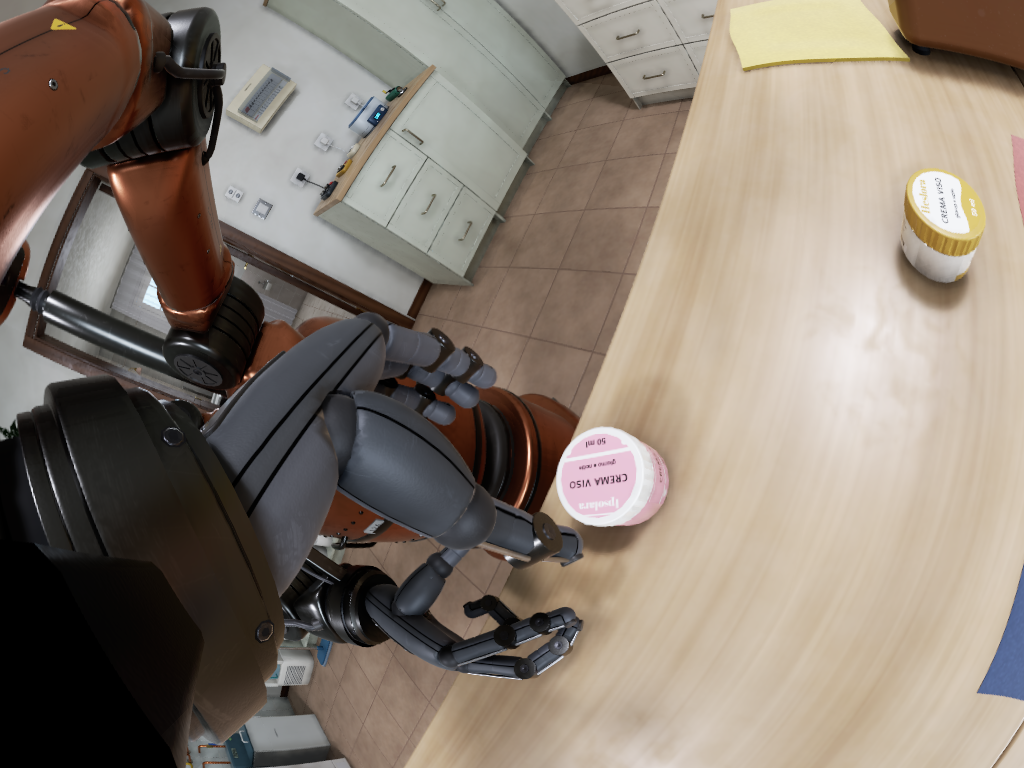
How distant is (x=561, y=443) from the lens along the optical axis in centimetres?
87.8

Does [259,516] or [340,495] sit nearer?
[259,516]

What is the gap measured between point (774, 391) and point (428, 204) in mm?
1808

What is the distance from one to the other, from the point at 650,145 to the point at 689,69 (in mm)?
441

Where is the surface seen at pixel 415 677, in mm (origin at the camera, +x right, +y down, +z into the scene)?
(-439, 1335, 1372)

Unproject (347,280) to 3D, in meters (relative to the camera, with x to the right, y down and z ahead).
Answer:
(-0.909, -0.572, 1.958)

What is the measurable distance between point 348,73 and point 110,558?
250.3 centimetres

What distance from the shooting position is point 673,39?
107.8cm

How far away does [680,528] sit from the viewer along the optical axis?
21.0cm

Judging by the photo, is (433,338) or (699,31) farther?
(699,31)

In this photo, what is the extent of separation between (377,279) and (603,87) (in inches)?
73.33

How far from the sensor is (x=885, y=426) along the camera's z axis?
143 mm

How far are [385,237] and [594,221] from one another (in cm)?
98.8

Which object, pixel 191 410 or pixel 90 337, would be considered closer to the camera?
pixel 90 337

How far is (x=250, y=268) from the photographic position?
4147 millimetres

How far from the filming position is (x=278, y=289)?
448.9 cm

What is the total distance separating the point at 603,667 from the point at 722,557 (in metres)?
0.108

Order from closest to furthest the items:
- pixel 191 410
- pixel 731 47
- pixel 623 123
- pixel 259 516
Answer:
pixel 259 516 → pixel 731 47 → pixel 191 410 → pixel 623 123

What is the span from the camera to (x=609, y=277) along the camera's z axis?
1.419 metres

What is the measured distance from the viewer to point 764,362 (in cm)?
20.6

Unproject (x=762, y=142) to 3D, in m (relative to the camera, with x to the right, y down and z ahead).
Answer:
(0.217, -0.209, 0.240)

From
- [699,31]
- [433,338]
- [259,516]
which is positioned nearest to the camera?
[259,516]

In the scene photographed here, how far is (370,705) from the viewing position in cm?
148.9
